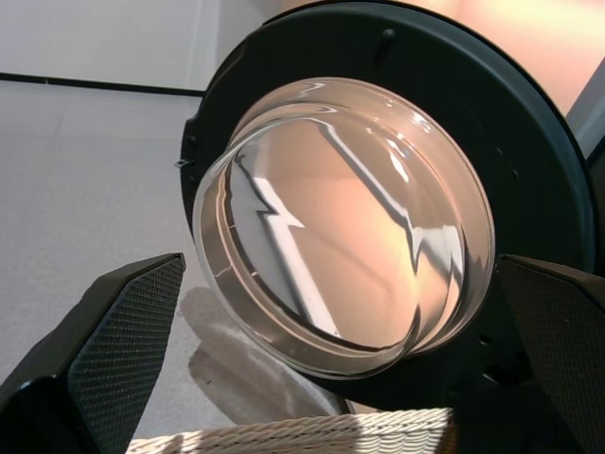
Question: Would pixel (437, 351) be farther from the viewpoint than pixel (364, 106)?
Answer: yes

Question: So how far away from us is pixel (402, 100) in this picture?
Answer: 27.7 cm

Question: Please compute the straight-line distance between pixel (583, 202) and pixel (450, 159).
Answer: 8.8 cm

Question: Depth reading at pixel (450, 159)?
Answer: 26.8 cm

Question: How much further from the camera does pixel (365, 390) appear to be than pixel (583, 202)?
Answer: 20.4 cm

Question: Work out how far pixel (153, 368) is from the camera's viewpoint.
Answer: 9.1 cm

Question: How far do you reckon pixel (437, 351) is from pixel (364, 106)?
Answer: 24.1 cm

